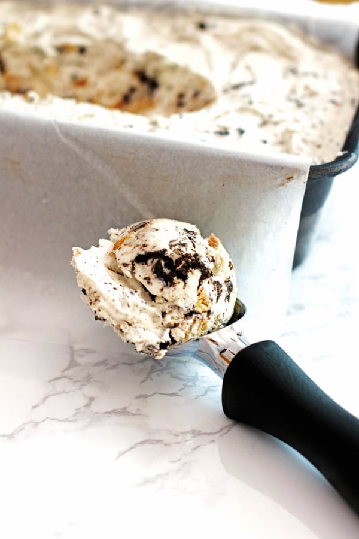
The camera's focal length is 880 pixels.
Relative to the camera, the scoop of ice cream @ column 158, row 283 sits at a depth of 14 inches.
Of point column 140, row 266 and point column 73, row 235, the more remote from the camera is point column 73, row 235.
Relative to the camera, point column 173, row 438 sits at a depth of 13 inches.
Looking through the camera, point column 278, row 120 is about 18 inches away.
